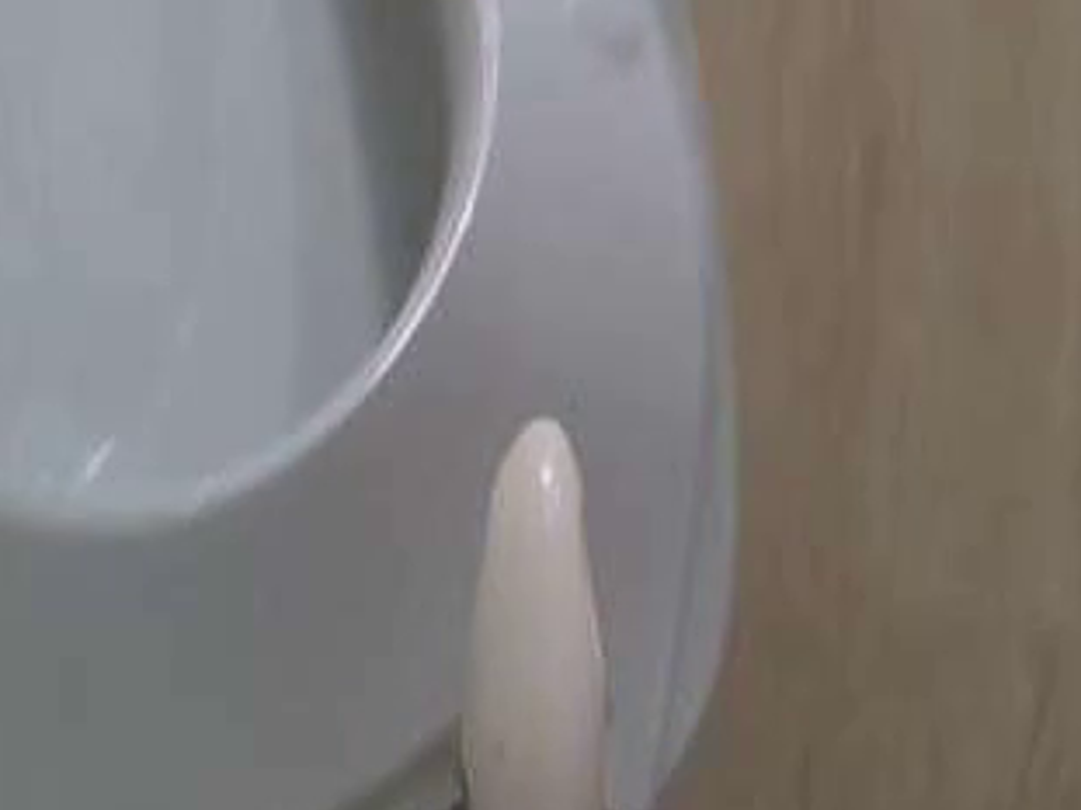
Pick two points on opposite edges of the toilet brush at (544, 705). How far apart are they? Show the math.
Real span: about 2.2 cm
Edges: (467, 705), (606, 705)
Span in the image = 606 - 467 = 139 px
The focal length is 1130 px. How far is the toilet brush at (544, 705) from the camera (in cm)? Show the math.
Depth = focal length * real span / span in the image = 1130 * 2.2 / 139 = 17.9 cm
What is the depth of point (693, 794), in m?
0.715
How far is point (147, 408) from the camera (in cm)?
28.4
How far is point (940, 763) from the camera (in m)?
0.596
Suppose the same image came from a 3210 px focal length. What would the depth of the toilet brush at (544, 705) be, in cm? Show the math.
Depth = focal length * real span / span in the image = 3210 * 2.2 / 139 = 50.8 cm
